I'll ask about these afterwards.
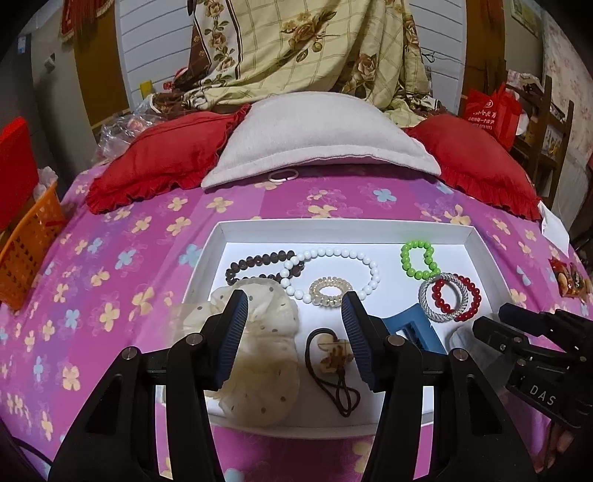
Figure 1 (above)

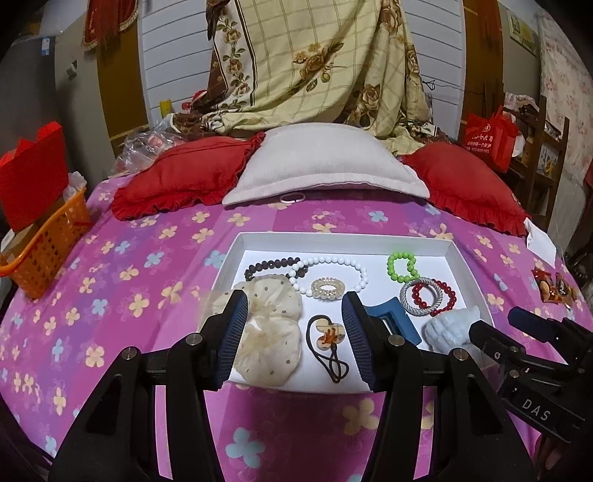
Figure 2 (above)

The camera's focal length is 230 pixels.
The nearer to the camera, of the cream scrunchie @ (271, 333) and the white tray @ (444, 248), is the cream scrunchie.
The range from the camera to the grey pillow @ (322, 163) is 42.0 centimeters.
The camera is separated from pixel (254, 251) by 34.3 centimeters.
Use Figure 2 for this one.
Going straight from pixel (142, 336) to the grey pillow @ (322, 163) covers 41.7 centimeters.
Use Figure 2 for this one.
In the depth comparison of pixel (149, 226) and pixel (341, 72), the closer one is pixel (149, 226).
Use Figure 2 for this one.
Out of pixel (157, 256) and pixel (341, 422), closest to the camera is pixel (341, 422).
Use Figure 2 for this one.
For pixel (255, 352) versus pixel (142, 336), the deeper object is pixel (142, 336).
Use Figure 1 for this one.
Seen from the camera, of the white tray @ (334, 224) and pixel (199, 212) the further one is pixel (199, 212).
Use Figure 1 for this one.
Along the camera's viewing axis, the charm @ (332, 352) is 17.3 centimeters out.
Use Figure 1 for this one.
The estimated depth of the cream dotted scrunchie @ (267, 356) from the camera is 15.4 centimeters.
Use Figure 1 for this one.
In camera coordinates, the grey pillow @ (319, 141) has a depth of 34.1 centimeters.
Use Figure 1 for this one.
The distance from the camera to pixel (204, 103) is 64.7 centimeters.
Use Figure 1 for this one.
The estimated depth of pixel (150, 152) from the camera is 37.5 centimeters.
